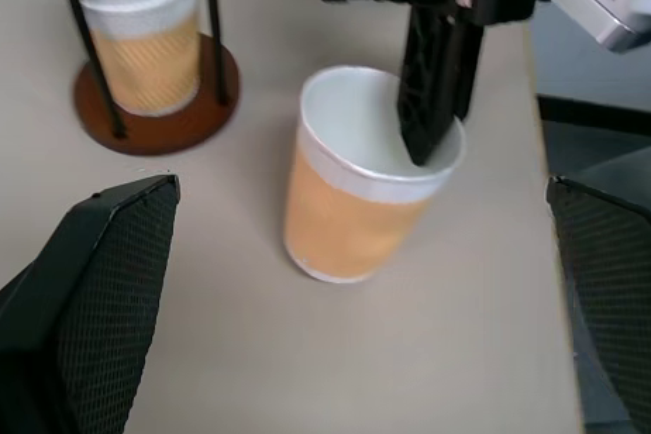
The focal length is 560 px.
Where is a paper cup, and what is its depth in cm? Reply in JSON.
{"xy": [357, 195], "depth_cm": 21.4}
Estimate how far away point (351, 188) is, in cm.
21.2
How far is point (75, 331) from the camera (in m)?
0.063
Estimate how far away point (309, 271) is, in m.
0.274
